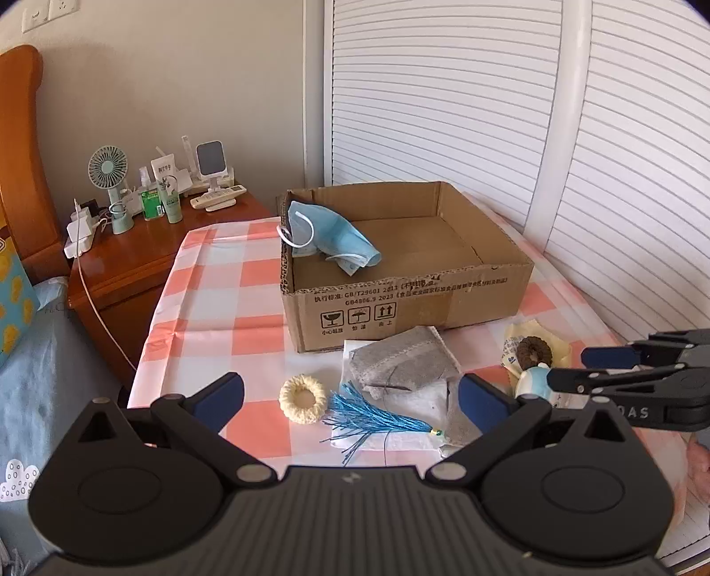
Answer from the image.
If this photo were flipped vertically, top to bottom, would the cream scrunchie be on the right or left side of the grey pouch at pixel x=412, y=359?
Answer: left
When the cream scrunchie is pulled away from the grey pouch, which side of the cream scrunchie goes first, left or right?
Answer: left
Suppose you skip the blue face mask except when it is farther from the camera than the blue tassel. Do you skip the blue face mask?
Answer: no
